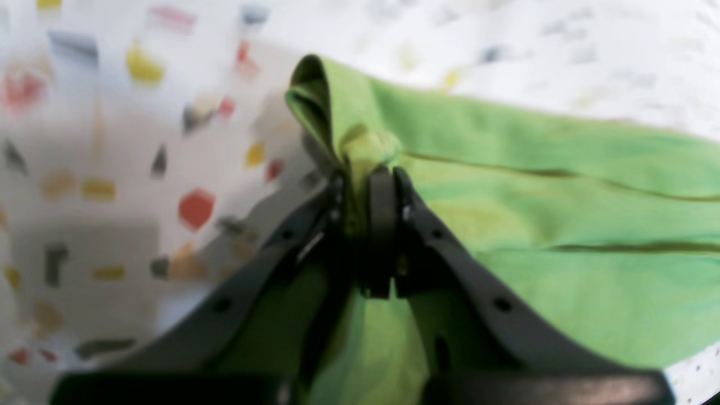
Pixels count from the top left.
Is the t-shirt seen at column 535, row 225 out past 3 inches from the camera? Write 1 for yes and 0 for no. 1
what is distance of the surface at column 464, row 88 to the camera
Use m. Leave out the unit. 0.147
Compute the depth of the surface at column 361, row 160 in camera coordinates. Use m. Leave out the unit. 0.110
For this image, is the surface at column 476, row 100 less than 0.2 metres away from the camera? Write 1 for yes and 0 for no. 1
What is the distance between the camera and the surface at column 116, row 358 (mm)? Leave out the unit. 122
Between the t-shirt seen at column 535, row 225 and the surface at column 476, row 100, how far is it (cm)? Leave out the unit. 6.8
